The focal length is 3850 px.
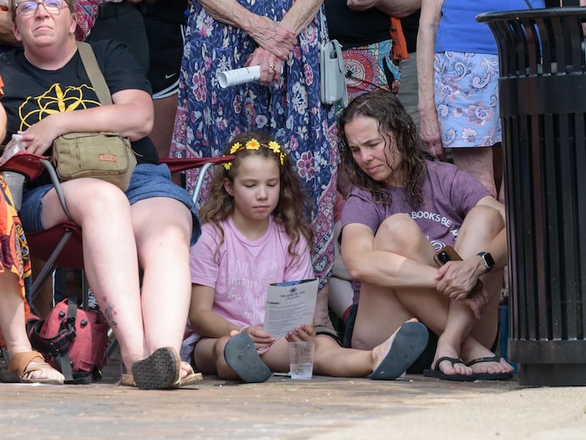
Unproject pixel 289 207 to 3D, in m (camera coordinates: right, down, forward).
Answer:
(-0.01, -0.05, 15.54)

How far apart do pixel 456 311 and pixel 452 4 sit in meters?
2.07

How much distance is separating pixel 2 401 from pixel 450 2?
4593 millimetres

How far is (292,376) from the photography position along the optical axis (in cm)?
1473

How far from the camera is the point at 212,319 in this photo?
49.3 feet

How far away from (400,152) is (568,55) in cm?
257

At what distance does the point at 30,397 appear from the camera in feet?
41.9

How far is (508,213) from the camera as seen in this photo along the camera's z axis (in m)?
13.3

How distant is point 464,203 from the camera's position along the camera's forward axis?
1558cm

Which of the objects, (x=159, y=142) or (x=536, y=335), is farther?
(x=159, y=142)

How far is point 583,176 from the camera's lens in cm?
1281

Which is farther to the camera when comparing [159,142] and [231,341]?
[159,142]

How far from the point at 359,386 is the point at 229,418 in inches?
95.0

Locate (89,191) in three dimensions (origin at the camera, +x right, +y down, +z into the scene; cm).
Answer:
(-76, -10, 1425)

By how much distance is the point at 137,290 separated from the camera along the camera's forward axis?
1400cm

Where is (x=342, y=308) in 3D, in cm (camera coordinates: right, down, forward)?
(21, 37, 1626)

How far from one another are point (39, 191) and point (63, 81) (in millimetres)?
621

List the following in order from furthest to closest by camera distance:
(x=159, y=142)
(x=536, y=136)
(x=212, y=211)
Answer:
1. (x=159, y=142)
2. (x=212, y=211)
3. (x=536, y=136)

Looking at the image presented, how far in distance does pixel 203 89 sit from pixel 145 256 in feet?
8.14

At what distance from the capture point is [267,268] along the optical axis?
50.3 feet

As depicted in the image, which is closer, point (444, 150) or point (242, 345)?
point (242, 345)

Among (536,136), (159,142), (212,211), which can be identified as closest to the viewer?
(536,136)

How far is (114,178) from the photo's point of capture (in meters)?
14.4
